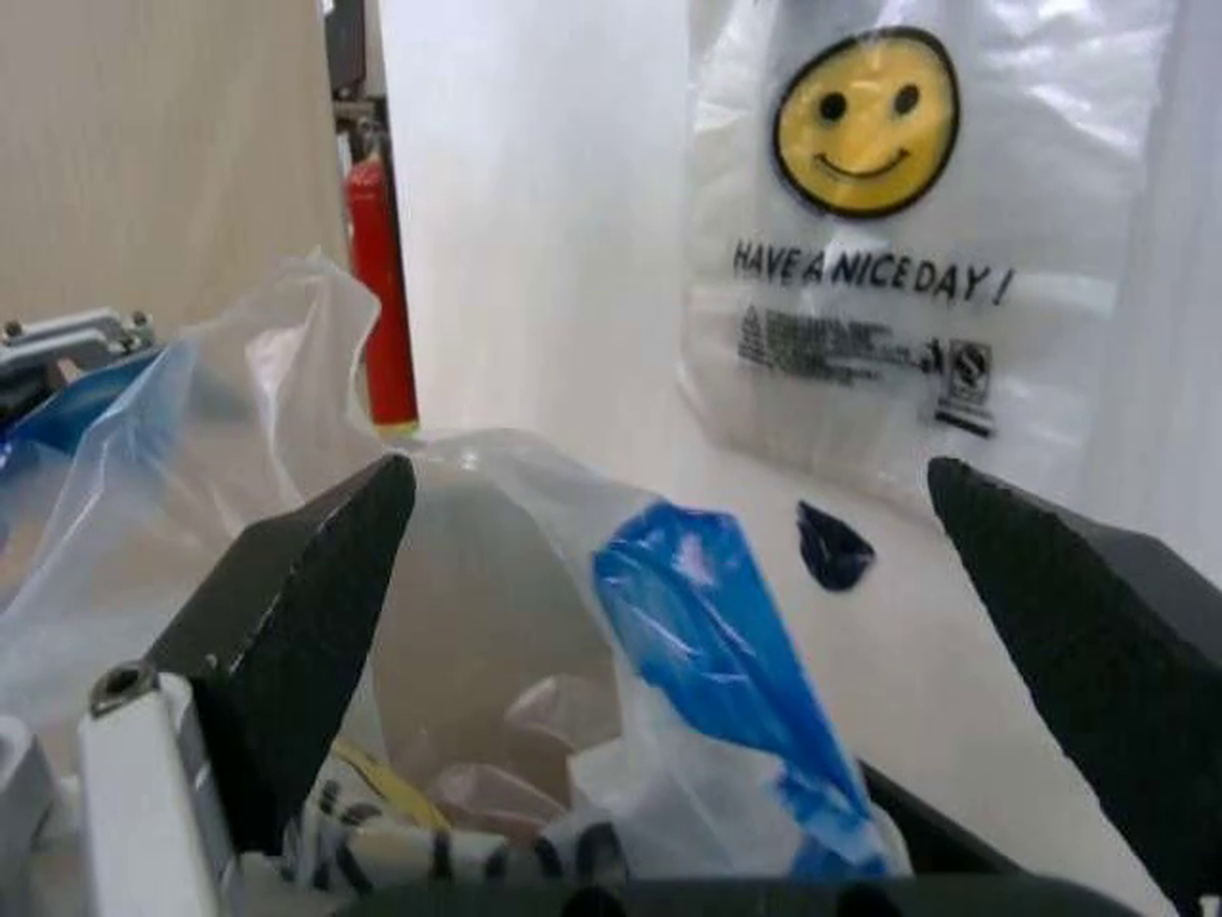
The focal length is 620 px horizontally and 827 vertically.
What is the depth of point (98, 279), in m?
1.680
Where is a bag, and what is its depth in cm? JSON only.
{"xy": [919, 170], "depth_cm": 37.4}
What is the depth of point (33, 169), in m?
1.552
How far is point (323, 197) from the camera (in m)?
1.890
